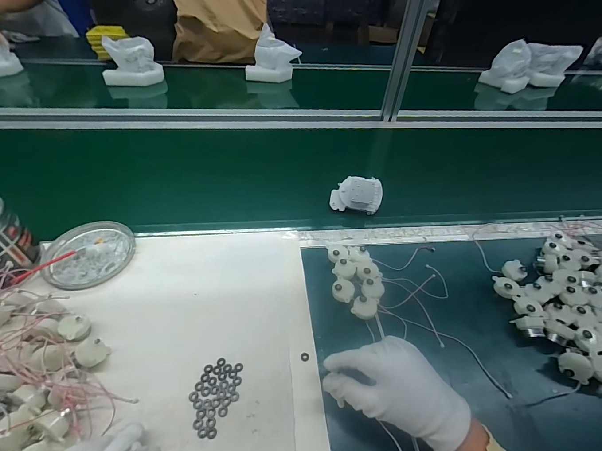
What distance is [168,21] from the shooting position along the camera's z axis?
1.00m

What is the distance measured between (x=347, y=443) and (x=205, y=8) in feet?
4.16

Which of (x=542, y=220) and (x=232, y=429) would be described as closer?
(x=232, y=429)

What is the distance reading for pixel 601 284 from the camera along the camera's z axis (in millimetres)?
445

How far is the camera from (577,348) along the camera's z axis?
38.7 centimetres

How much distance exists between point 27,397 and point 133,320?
0.12m

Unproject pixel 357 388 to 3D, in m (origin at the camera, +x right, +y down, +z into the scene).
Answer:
(0.060, 0.172, 0.309)

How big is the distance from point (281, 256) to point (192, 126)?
537 mm

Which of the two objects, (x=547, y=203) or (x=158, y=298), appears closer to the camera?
(x=158, y=298)

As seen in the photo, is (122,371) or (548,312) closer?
(122,371)

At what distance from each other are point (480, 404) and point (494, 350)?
0.07 metres

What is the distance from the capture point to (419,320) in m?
0.42

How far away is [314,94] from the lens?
1509 mm

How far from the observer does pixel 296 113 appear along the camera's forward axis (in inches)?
34.40

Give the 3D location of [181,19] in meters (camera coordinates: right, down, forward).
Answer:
(-0.410, -0.704, 1.003)

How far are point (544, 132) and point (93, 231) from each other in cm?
115.6

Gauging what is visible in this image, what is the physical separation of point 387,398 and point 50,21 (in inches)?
75.34

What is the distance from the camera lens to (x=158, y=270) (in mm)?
470

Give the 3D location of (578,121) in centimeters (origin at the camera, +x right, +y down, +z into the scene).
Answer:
(78.9, -29.5, 83.3)

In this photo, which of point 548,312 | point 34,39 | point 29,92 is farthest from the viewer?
point 34,39

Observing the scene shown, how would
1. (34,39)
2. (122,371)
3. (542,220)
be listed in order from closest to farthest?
(122,371)
(542,220)
(34,39)

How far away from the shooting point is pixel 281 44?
3.291 ft

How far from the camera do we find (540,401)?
0.36m
